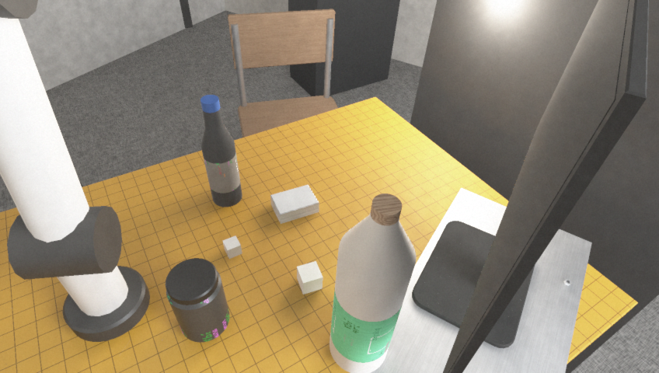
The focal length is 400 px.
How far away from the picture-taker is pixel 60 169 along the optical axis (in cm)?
45.7

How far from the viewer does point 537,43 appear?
0.869 metres

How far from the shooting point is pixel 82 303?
57.0 centimetres

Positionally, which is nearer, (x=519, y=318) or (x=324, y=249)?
(x=519, y=318)

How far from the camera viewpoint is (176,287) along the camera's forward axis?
1.764 ft

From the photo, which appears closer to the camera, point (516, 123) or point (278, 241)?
point (278, 241)

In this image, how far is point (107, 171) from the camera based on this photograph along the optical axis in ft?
6.913

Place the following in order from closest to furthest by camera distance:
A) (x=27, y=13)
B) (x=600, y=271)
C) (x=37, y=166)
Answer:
1. (x=27, y=13)
2. (x=37, y=166)
3. (x=600, y=271)

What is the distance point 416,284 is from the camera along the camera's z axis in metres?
0.686

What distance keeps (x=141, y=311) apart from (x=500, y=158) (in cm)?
90.3

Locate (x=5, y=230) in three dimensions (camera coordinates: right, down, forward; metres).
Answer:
(-0.600, 0.081, 0.745)

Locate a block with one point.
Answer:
[309, 277]

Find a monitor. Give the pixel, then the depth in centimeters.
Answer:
(553,191), 23.3 centimeters

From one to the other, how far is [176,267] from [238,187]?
269 mm

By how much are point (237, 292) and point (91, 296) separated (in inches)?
8.33

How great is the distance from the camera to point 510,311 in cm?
65.7

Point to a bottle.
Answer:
(219, 155)

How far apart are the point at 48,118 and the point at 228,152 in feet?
1.037

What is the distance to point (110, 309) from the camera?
23.48 inches

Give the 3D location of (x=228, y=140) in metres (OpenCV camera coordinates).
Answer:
(-0.182, -0.083, 0.721)
